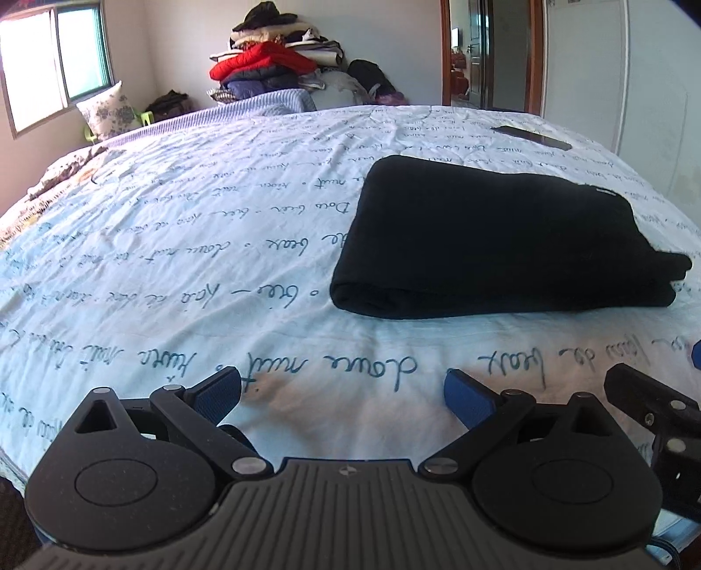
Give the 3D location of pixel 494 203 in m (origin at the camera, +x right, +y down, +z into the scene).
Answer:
(0.118, -0.073, 0.236)

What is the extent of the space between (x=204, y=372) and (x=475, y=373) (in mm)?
141

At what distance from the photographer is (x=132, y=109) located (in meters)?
1.85

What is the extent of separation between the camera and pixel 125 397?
14.8 centimetres

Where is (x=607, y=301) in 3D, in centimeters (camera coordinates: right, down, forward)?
(17.3, 0.5, 16.6)

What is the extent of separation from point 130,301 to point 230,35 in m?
2.60

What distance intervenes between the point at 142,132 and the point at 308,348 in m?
1.62

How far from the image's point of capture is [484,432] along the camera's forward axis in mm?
71

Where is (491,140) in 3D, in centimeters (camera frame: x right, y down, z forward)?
(24.0, -25.5, 46.2)

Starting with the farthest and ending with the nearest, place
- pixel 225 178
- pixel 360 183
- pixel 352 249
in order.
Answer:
pixel 225 178, pixel 360 183, pixel 352 249

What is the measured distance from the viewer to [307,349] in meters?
0.17

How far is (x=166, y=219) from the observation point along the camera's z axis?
330mm

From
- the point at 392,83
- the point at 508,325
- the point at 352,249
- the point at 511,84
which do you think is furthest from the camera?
the point at 511,84

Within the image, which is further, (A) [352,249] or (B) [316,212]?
(B) [316,212]

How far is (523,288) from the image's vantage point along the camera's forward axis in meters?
0.18

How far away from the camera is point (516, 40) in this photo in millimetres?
2478

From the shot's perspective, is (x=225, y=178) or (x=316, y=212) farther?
(x=225, y=178)

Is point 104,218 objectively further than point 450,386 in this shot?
Yes

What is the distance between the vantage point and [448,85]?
6.958 feet

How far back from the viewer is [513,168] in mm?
360

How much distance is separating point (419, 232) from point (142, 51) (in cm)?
340.5

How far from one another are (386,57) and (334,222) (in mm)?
2475

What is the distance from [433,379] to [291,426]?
0.232ft
